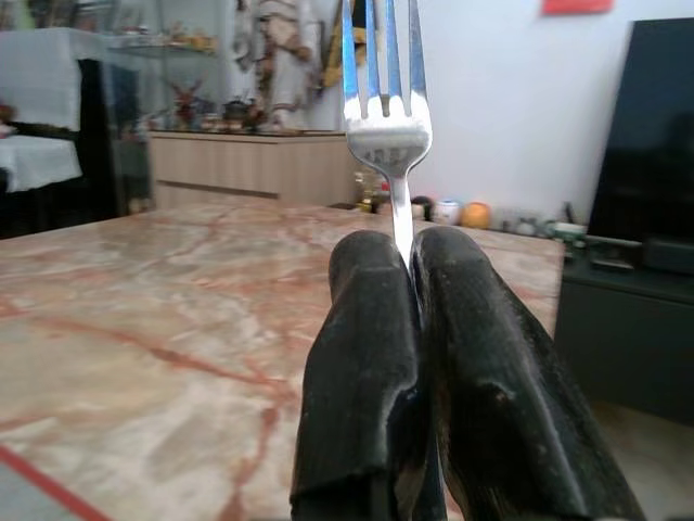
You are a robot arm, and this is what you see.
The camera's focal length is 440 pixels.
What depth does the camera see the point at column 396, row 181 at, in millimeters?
Around 115 millimeters.
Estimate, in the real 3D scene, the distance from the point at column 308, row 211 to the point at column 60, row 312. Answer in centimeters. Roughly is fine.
Around 61 centimeters.
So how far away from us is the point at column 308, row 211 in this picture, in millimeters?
Around 1012 millimeters.
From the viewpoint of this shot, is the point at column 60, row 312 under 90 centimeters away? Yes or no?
Yes.
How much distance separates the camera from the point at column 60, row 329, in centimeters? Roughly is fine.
Around 43 centimeters.
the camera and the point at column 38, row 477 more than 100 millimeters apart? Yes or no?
Yes.
